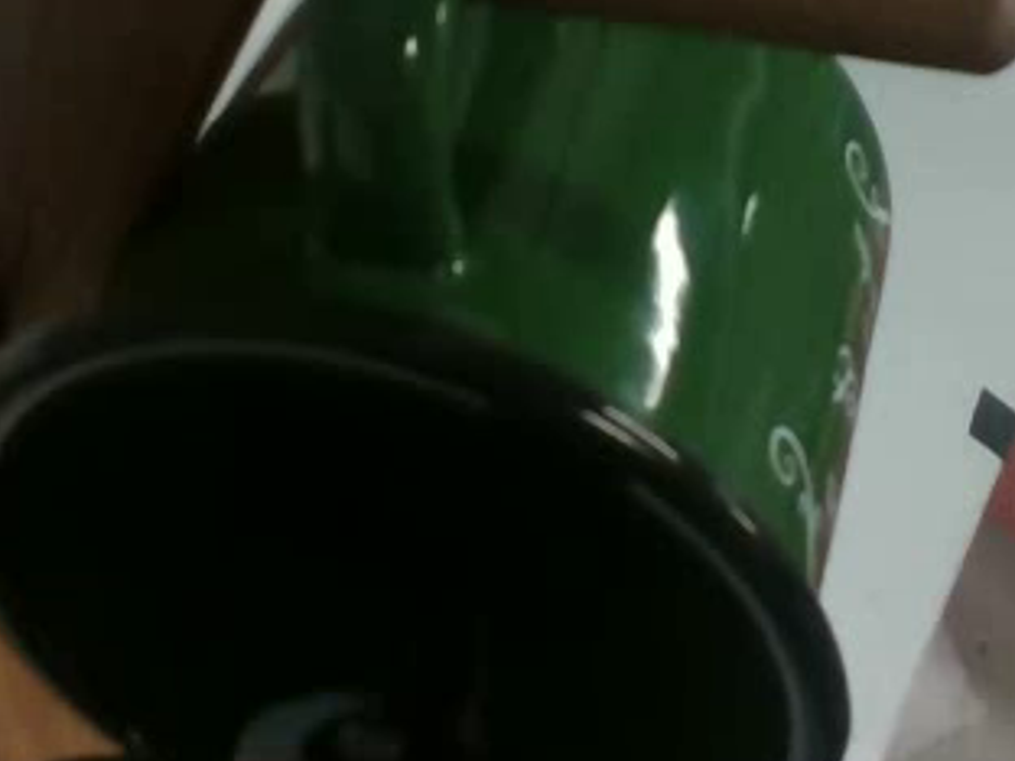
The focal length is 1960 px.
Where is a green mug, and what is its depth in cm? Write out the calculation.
Position in the image: (587, 313)
Opposite edges: (190, 163), (825, 623)
Span in pixels = √((825 − 190)² + (623 − 163)²) = 784 px
Actual span ≈ 7.4 cm
Distance = focal length × actual span / span in pixels = 1960 × 7.4 / 784 = 18.5 cm
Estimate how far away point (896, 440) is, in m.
0.530
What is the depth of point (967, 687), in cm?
130.7
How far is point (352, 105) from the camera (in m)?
0.161
